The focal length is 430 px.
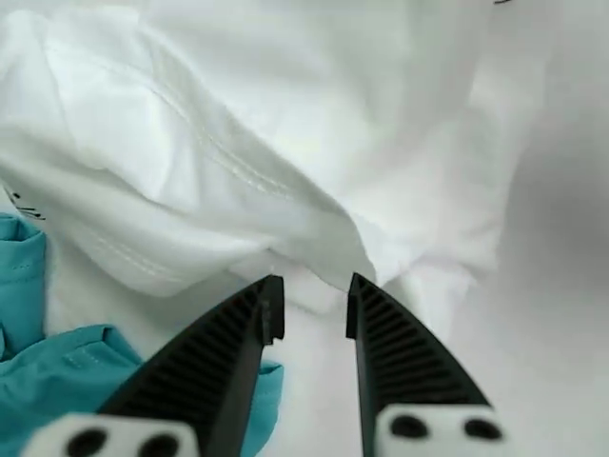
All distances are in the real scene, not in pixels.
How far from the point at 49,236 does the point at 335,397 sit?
0.480ft

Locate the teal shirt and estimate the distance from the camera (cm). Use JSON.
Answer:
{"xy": [57, 380], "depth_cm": 18.7}

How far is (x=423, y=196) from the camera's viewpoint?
0.174 meters

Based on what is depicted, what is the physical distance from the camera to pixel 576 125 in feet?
0.522

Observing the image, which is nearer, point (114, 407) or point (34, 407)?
point (114, 407)

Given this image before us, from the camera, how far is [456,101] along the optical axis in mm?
173

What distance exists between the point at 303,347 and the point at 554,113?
0.135 metres

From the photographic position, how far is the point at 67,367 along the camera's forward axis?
189mm

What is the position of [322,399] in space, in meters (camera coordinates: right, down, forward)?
(0.012, 0.077, 0.190)

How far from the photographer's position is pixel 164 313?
0.640 feet

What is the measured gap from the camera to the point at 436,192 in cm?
17.6

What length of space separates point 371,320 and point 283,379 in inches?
3.60

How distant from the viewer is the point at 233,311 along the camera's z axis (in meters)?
0.117

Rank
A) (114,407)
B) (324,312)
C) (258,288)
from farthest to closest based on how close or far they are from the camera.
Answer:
(324,312) > (258,288) > (114,407)

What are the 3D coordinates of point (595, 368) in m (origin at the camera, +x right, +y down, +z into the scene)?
(0.119, 0.058, 0.171)

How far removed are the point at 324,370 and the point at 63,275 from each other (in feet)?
0.413

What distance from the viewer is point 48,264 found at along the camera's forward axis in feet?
0.654

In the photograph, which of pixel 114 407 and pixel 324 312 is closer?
pixel 114 407
